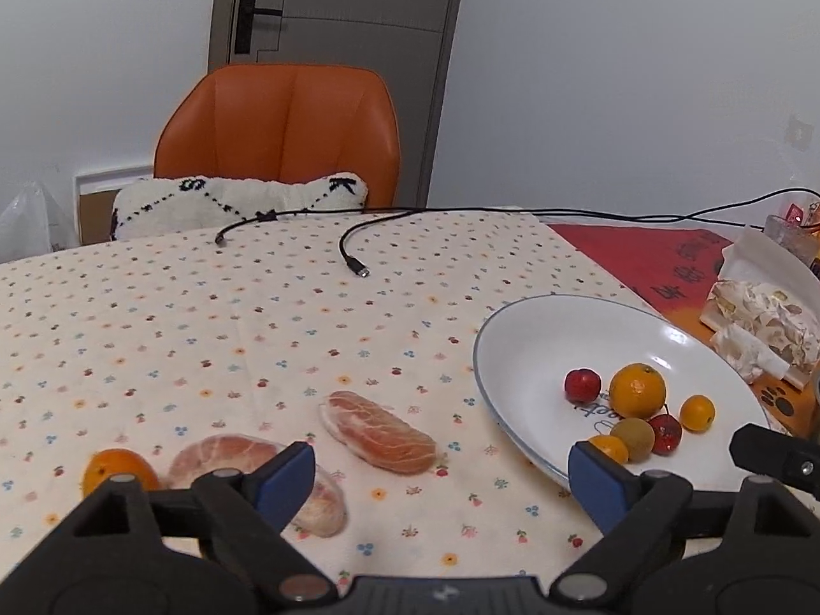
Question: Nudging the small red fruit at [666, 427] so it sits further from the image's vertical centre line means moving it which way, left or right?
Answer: right

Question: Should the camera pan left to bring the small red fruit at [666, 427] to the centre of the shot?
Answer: no

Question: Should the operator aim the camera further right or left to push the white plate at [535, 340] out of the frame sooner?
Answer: left

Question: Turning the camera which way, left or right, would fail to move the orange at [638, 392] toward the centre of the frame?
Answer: left

